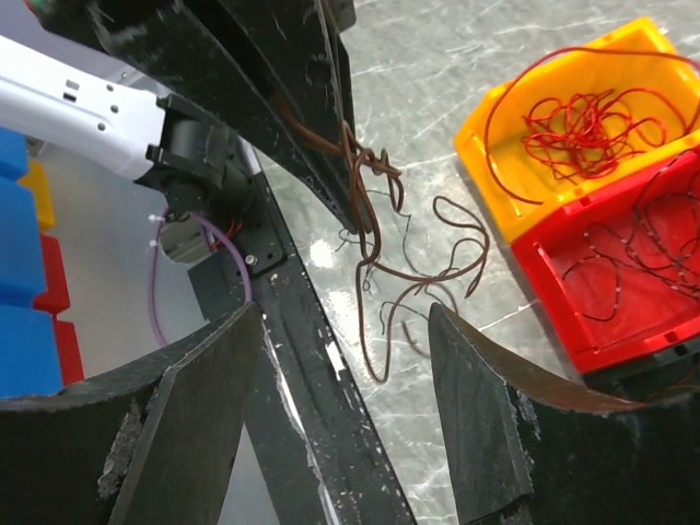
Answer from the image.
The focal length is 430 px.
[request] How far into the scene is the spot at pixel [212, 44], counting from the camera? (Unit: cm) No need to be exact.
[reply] 10 centimeters
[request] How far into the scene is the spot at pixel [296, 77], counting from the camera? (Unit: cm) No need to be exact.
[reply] 13 centimeters
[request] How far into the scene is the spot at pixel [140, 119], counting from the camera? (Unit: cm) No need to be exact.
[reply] 35 centimeters
